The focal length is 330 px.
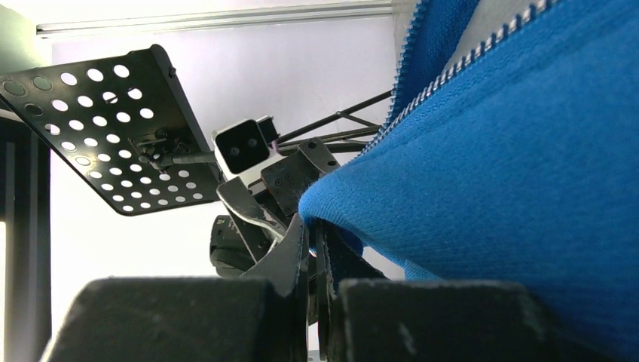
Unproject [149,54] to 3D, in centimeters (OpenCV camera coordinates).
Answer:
(-26.8, -20.3, 51.5)

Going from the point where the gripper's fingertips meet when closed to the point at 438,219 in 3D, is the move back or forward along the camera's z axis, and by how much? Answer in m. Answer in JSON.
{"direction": "back", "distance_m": 0.062}

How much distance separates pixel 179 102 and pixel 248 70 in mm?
307

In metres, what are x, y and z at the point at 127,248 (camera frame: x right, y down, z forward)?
(-0.494, 0.172, 0.840)

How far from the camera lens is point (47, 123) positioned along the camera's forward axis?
1.915 ft

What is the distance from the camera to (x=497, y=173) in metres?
0.073

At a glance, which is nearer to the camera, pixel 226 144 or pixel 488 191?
pixel 488 191

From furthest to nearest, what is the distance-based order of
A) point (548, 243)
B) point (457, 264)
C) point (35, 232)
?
point (35, 232)
point (457, 264)
point (548, 243)

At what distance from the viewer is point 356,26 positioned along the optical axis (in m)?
0.857

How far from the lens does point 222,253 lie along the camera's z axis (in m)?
0.334

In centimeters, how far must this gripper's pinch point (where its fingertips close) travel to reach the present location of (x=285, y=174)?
13.8

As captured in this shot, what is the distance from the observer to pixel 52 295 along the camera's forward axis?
2.749 feet

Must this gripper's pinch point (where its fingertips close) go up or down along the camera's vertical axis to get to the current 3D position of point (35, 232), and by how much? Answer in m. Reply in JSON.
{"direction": "down", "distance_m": 0.111}

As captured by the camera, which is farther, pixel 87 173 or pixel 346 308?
pixel 87 173

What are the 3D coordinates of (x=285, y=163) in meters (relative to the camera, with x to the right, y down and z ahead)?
(-0.028, -0.017, 0.288)

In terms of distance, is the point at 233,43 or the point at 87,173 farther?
the point at 233,43

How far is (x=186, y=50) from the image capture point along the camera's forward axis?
0.863 meters

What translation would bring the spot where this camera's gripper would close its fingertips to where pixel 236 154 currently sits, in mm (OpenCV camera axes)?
(-73, -41, 146)

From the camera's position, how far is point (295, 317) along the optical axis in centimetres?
4.8

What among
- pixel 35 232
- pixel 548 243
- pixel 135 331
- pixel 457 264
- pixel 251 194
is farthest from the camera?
pixel 35 232

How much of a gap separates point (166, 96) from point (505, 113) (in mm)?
608

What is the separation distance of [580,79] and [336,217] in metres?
0.079

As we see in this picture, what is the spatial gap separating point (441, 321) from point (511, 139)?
0.054m

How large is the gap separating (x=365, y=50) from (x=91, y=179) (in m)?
0.716

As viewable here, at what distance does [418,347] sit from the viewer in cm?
3.0

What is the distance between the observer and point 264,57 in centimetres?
85.6

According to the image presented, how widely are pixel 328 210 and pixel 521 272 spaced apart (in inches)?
2.64
